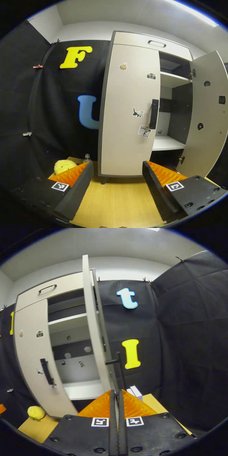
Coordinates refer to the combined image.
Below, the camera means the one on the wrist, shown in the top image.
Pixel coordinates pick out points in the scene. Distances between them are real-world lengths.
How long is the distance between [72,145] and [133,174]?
60.5 cm

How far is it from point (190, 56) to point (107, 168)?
979 mm

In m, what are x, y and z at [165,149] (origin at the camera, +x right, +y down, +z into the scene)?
(0.294, 0.231, 0.494)

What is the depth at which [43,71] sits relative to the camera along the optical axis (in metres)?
0.736

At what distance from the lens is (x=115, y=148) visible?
0.467m

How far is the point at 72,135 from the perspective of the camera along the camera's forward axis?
82.5 cm

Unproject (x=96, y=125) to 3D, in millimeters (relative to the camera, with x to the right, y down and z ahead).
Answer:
(-140, 111, 823)

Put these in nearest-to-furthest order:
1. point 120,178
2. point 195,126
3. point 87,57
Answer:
1. point 195,126
2. point 120,178
3. point 87,57

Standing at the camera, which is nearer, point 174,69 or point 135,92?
point 135,92

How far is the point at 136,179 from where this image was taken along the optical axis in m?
0.608

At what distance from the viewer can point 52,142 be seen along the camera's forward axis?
81.8 centimetres

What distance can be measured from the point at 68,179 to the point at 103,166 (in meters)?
0.465

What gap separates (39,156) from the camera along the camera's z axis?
76.1cm

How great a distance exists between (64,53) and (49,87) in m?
0.426

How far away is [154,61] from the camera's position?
44.2 cm

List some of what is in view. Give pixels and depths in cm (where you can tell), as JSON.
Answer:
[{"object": "dark handle", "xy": [154, 109], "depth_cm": 41.5}, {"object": "cabinet", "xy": [136, 104], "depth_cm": 44.9}, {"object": "wooden floor", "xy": [118, 202]}, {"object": "bottle", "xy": [86, 158], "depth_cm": 61.5}, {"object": "yellow plush", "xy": [65, 165], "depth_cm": 57.9}]

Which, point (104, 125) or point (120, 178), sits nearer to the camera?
point (104, 125)

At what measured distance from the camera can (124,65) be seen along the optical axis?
43.9cm
